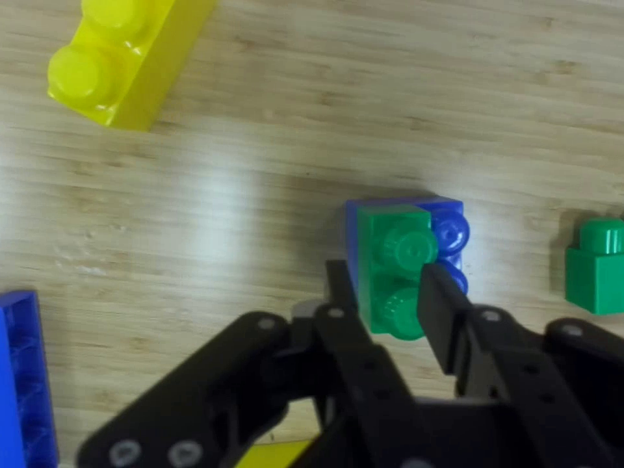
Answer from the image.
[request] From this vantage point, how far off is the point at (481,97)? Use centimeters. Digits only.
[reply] 30.7
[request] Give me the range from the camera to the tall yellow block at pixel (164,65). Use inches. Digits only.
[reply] 10.0
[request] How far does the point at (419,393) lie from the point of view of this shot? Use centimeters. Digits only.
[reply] 33.9
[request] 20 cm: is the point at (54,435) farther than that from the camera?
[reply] Yes.
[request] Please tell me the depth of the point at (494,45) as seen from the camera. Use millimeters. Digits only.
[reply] 302
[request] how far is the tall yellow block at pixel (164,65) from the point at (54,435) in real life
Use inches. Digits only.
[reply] 10.1
